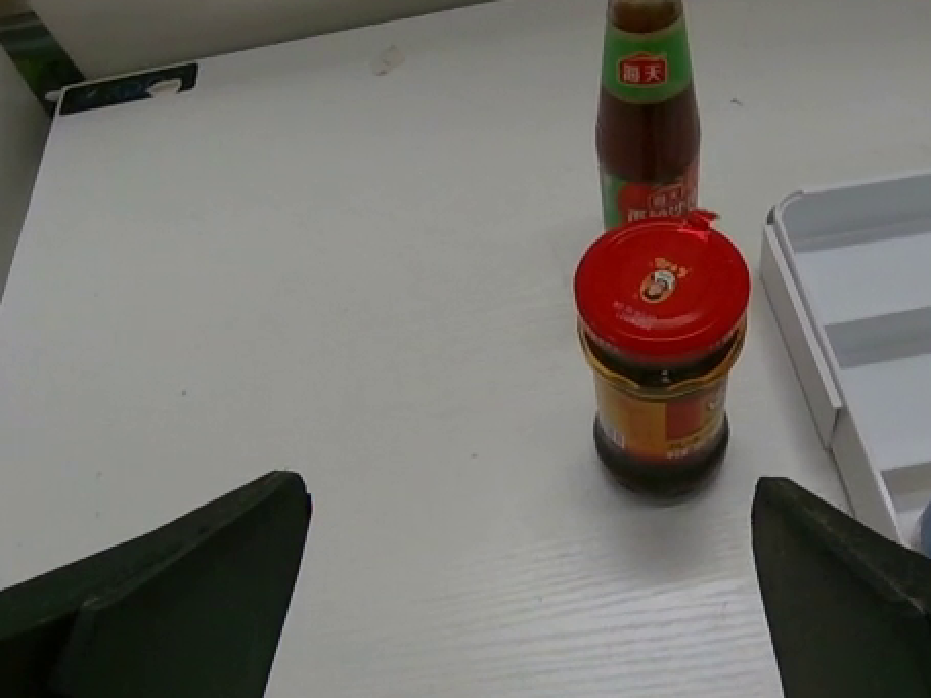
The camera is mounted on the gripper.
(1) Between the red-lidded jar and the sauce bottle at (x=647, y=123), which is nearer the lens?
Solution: The red-lidded jar.
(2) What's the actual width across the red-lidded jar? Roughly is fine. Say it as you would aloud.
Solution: Six centimetres.
